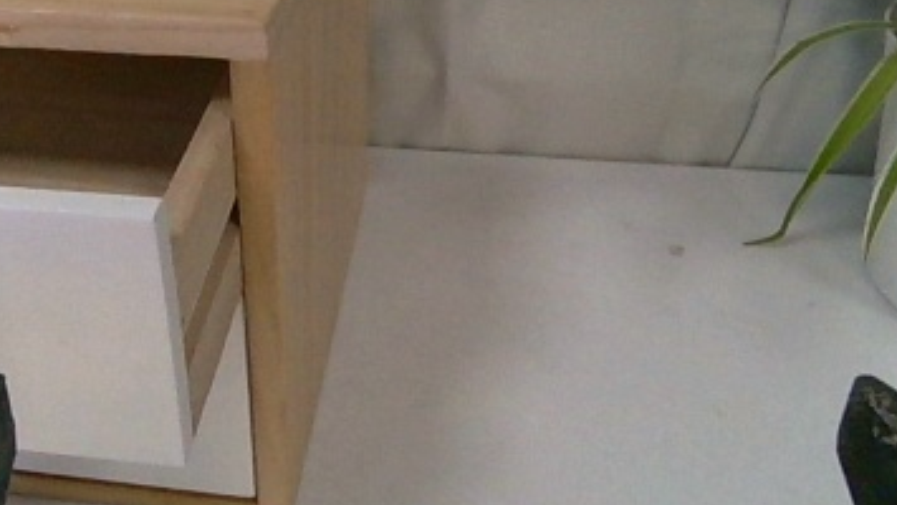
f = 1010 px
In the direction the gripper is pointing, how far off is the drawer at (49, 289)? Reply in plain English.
The drawer at (49, 289): 0.114 meters.
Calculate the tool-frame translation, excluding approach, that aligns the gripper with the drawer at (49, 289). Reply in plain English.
It's 0.073 meters to the left and 0.072 meters down in the gripper's frame.
